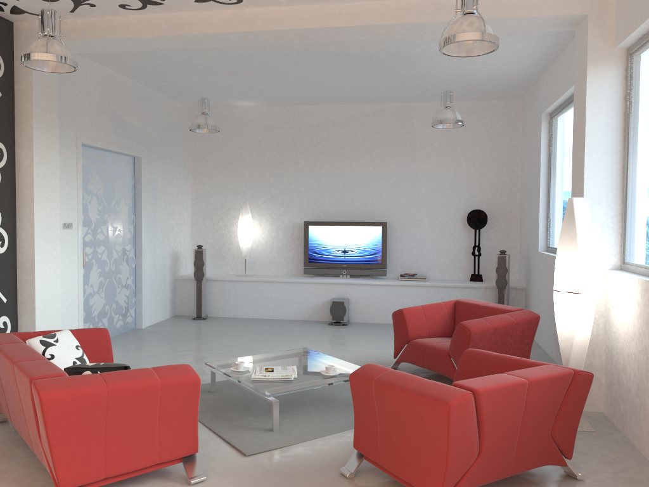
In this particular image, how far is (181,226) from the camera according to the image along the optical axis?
9.44 meters

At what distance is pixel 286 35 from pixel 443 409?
3.80 metres

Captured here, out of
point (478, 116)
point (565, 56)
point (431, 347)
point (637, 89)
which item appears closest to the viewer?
point (637, 89)

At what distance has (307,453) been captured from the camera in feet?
12.6

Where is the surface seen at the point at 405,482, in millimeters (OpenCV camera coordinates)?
(459, 1346, 3171)

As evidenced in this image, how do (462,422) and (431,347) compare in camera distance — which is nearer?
(462,422)

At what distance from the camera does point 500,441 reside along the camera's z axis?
9.95ft

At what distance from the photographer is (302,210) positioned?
9476mm

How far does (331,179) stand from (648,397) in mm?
6317

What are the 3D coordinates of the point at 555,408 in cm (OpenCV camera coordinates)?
(132, 95, 322)

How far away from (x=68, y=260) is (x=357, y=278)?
172 inches

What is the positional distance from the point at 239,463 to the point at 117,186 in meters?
5.05

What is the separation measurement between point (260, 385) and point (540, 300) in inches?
173

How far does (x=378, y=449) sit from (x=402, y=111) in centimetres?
676

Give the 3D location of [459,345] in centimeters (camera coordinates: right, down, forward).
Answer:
(121, 91, 504)

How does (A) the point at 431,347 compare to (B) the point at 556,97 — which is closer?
(A) the point at 431,347

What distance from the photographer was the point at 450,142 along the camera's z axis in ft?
29.6

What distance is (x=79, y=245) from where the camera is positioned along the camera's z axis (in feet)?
21.7

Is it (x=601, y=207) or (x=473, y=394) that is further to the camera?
(x=601, y=207)

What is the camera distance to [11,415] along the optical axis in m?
3.79

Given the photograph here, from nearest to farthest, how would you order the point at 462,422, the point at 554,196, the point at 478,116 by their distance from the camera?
1. the point at 462,422
2. the point at 554,196
3. the point at 478,116

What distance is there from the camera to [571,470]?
3.46 m

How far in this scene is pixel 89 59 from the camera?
6.76 meters
